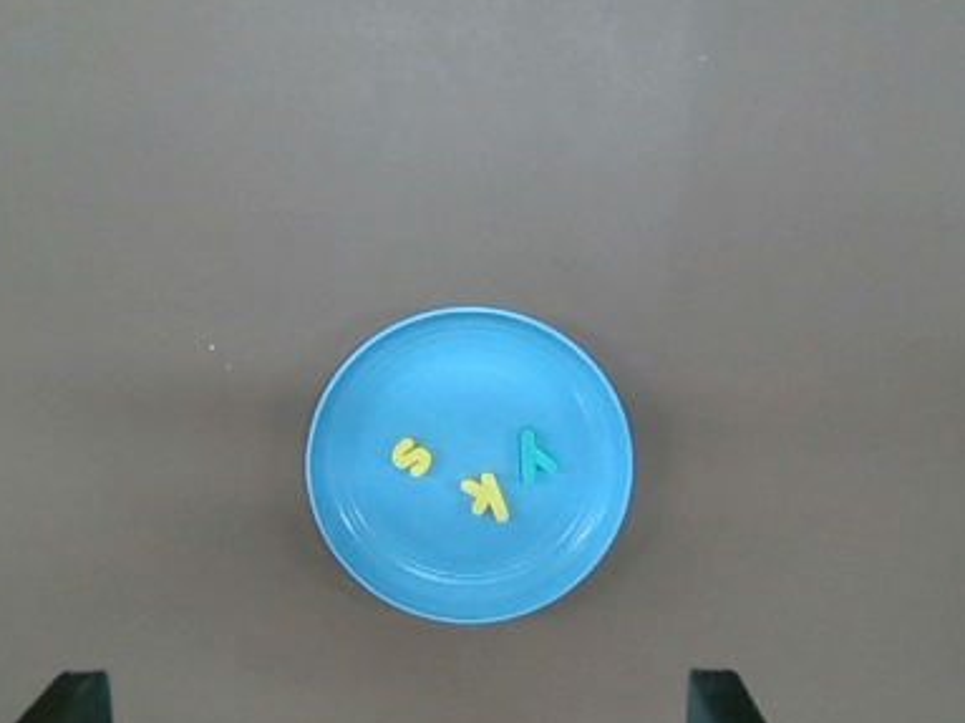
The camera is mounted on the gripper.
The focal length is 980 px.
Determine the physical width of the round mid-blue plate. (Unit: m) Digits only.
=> 0.197
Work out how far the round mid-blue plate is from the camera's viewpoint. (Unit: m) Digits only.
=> 0.610
